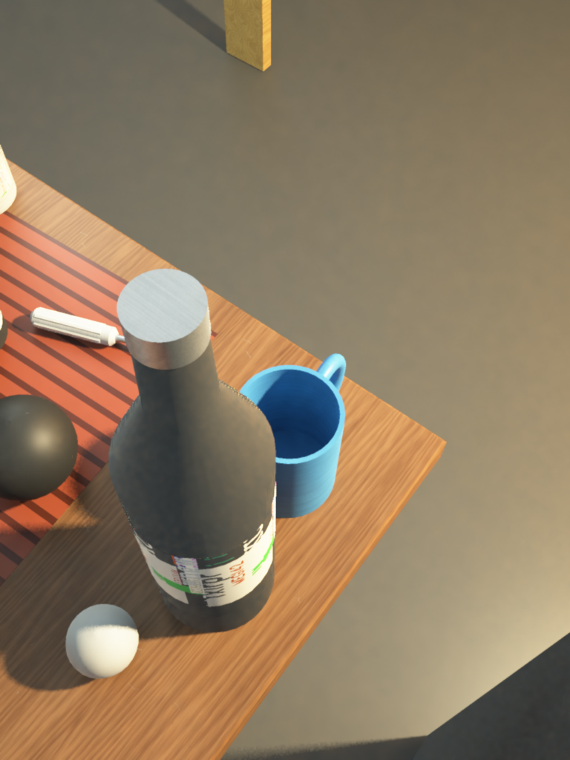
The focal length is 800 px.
Query: What's the distance from my viewpoint to the spot at (483,286)?
Result: Its depth is about 182 centimetres.
Query: The ball at (34,447) to the mug at (302,430), how far?
Result: It comes to 18 centimetres.
Query: how far is the screwdriver at (75,326) from the spot at (154,85) in real life
Result: Around 173 centimetres.
Query: dist the spot at (519,701) to the spot at (483,286)?
Result: I'd say 124 centimetres.
